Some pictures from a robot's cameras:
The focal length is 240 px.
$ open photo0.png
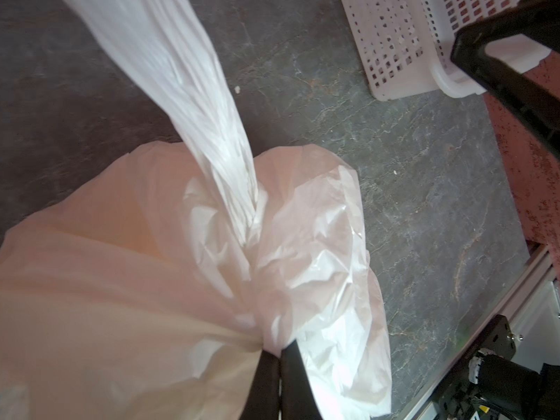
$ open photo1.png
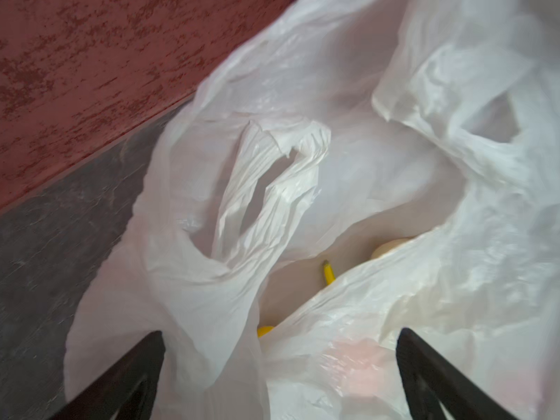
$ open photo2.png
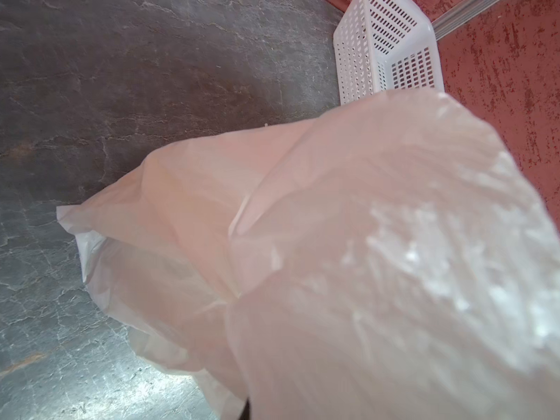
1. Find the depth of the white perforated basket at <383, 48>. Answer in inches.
21.6 inches
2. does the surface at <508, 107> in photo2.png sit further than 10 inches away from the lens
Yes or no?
Yes
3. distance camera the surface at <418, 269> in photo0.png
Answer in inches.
13.5 inches
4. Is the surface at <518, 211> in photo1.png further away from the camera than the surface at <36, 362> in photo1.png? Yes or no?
No
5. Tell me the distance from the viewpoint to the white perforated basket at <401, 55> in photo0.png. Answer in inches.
9.7 inches
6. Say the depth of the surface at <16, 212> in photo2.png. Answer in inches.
8.1 inches
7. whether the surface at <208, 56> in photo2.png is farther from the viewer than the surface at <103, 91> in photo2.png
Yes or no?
Yes
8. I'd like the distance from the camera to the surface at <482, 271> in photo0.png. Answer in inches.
15.9 inches
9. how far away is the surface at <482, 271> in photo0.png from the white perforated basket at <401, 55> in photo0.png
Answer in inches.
14.5 inches
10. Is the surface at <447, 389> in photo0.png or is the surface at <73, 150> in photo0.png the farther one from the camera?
The surface at <447, 389> in photo0.png
